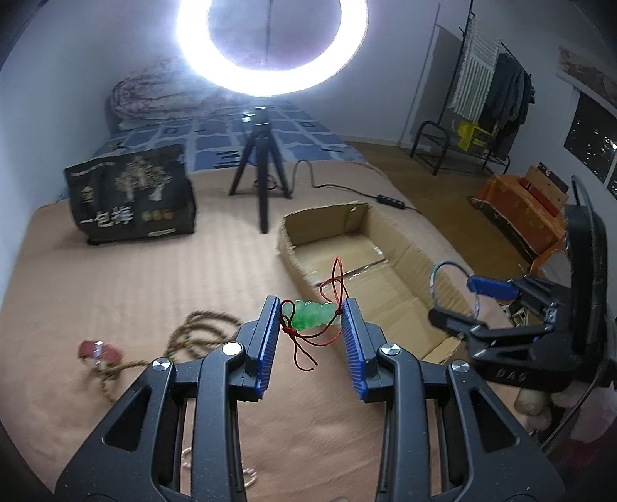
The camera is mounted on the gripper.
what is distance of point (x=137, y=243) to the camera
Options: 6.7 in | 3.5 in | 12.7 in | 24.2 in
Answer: 12.7 in
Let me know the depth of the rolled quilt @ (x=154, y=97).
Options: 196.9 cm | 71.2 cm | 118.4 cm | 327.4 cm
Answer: 71.2 cm
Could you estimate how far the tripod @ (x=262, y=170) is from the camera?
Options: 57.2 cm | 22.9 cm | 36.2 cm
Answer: 36.2 cm
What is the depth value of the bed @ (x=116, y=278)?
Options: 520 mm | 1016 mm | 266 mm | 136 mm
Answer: 266 mm
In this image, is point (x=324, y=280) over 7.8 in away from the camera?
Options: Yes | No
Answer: Yes
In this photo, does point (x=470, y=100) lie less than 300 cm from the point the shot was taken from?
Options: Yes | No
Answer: Yes
